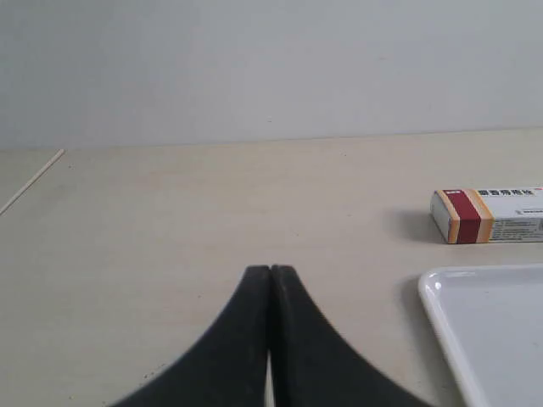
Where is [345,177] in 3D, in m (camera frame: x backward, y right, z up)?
(-0.574, 0.104, 0.010)

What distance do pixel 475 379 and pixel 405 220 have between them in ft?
0.656

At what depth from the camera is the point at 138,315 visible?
379 mm

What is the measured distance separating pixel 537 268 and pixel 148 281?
368mm

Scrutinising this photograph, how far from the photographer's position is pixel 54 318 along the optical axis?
384mm

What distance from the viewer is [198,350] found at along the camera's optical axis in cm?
7.4

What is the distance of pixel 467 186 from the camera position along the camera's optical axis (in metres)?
0.530

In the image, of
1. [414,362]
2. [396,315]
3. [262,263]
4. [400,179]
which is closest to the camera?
[414,362]

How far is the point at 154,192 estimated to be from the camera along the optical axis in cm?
57.7

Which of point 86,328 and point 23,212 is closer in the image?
point 86,328

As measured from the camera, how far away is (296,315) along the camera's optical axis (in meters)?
0.087

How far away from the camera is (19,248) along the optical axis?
19.09 inches

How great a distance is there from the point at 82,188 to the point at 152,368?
35.0cm

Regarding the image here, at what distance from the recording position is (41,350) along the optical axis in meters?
0.353

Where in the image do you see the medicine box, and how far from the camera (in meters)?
[488, 215], 0.418 meters

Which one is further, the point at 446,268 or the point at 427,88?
the point at 427,88

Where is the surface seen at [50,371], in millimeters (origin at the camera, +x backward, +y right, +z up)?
(-333, -173, -148)

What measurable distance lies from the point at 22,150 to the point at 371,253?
62.7 centimetres
